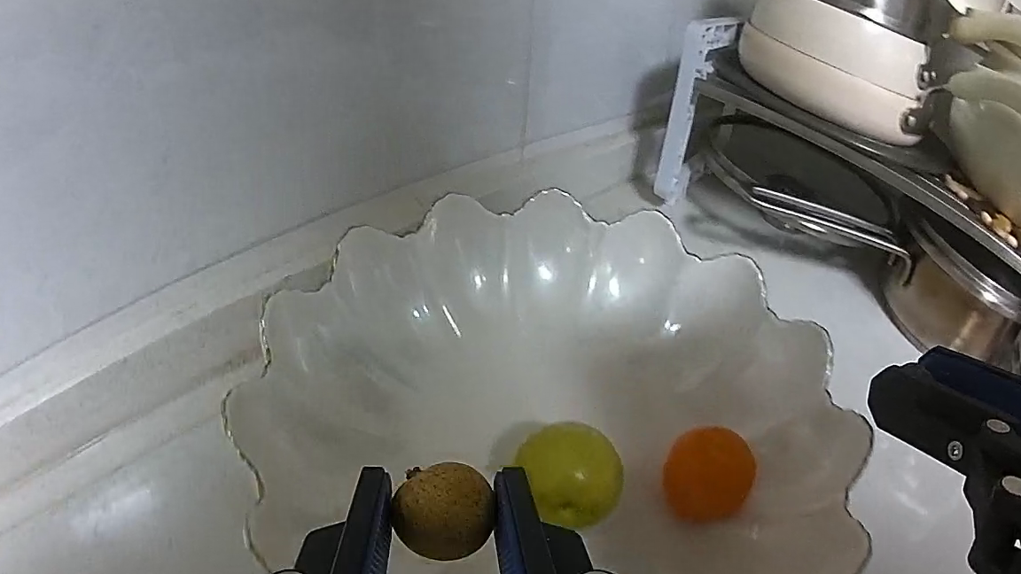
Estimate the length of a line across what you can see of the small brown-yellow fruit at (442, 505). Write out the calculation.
Physical span: about 2.1 cm
Endpoints: (442, 462), (442, 560)
Span in the image = 560 - 462 = 98 px
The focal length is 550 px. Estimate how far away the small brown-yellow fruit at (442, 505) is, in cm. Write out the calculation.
Depth = focal length * physical span / span in the image = 550 * 2.1 / 98 = 11.8 cm
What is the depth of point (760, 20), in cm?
31.2
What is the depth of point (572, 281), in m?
0.31
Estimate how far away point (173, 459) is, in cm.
26.8
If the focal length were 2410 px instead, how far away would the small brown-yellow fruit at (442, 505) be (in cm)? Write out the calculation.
Depth = focal length * physical span / span in the image = 2410 * 2.1 / 98 = 51.6 cm
